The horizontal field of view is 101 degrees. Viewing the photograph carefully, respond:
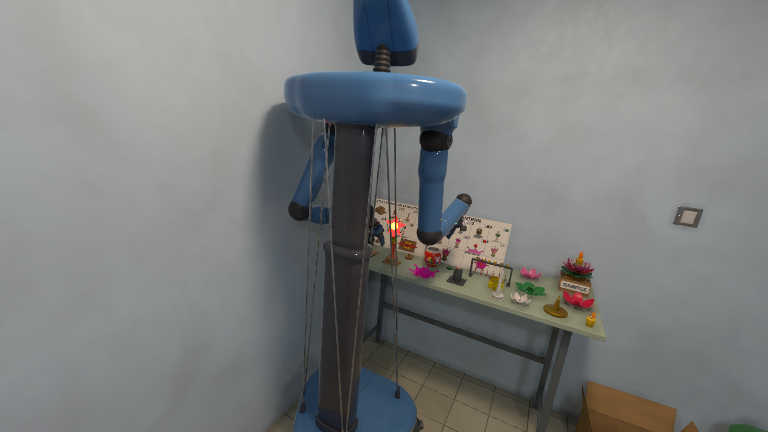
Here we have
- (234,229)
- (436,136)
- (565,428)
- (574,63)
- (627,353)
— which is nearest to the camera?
(436,136)

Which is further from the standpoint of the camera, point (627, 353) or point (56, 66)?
point (627, 353)

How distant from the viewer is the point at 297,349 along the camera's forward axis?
66.32 inches

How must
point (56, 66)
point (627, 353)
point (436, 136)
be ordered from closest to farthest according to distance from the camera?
point (56, 66), point (436, 136), point (627, 353)

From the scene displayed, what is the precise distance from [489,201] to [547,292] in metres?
0.565

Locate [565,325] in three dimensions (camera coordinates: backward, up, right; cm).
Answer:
(-129.4, -44.6, 73.9)

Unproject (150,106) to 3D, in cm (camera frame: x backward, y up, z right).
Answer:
(-86.6, 29.9, -63.7)

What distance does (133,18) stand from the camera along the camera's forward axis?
0.796 meters

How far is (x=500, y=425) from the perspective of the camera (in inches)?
68.45

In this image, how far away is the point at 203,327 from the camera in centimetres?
114.9

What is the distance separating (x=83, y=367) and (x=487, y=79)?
6.476 ft

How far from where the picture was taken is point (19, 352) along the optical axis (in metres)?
0.730

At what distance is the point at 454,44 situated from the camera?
1.758 metres

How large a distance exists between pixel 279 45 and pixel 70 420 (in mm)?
1317

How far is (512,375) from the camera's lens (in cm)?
195.4

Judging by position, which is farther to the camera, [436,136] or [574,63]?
[574,63]

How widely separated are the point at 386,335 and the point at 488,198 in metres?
1.254

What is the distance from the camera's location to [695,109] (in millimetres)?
1360

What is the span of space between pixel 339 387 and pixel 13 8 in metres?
1.298

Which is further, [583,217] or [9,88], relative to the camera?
[583,217]

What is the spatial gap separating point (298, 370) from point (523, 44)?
2.075 metres

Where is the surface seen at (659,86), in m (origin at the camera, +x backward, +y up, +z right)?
(-1.400, 0.570, 1.213)

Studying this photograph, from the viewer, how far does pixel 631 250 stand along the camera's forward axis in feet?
5.107
